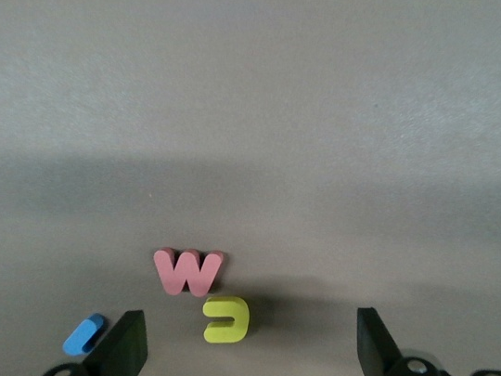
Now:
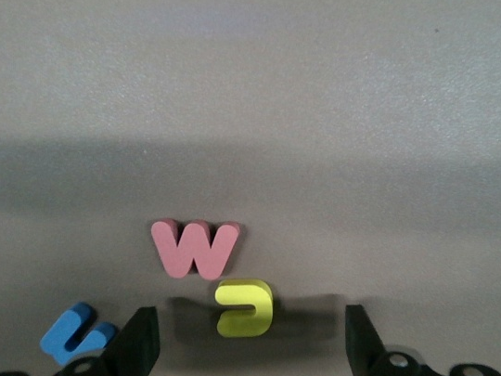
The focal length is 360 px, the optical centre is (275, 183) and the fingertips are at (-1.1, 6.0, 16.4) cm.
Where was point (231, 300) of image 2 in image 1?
[215, 313]
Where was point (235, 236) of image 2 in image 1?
[218, 263]
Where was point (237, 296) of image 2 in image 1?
[220, 310]
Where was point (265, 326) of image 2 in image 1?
[242, 334]
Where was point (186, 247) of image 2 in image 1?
[180, 271]
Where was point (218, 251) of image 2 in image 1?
[206, 274]
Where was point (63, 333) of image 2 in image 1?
[81, 338]
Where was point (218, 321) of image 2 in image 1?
[205, 329]
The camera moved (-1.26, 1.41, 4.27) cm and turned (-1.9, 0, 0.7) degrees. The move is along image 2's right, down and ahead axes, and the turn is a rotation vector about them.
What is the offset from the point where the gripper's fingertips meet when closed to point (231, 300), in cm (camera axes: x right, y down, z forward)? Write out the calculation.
In image 1: (215, 313)
Lens distortion: small
Corrected for the turn = (215, 313) rotated by (1.9, 0, -0.7) degrees = (217, 300)
Disparity in x = 217 - 231 = -14 px
Pixels from centre = 217 - 275 = -58 px
Depth = (focal length * move right - pixels from centre * move ahead) / disparity = (360 * (-1.26) - (-58) * 4.27) / (-14) = (-453.6 - (-247.66)) / (-14) = -205.94 / (-14) = 14.7 cm
Right of the camera = (x - centre x) * depth / focal length = (231 - 275) * 14.7 / 360 = -1.8 cm
Down from the camera = (y - centre y) * depth / focal length = (300 - 183) * 14.7 / 360 = 4.8 cm
Offset = (right, down, depth) - fingertips = (-1.8, 4.8, 14.7) - (-1.1, 6.0, 16.4) = (-0.7, -1.2, -1.7) cm
Between the fingers? maybe
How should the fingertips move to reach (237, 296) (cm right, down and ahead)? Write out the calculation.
In image 1: (220, 310)
Lens distortion: small
Corrected for the turn = (220, 310) rotated by (1.9, 0, -0.7) degrees = (222, 297)
Disparity in x = 222 - 237 = -15 px
Pixels from centre = 222 - 275 = -53 px
Depth = (focal length * move right - pixels from centre * move ahead) / disparity = (360 * (-1.26) - (-53) * 4.27) / (-15) = (-453.6 - (-226.31)) / (-15) = -227.29 / (-15) = 15.2 cm
Right of the camera = (x - centre x) * depth / focal length = (237 - 275) * 15.2 / 360 = -1.6 cm
Down from the camera = (y - centre y) * depth / focal length = (296 - 183) * 15.2 / 360 = 4.8 cm
Offset = (right, down, depth) - fingertips = (-1.6, 4.8, 15.2) - (-1.1, 6.0, 16.4) = (-0.5, -1.2, -1.2) cm
Between the fingers? maybe
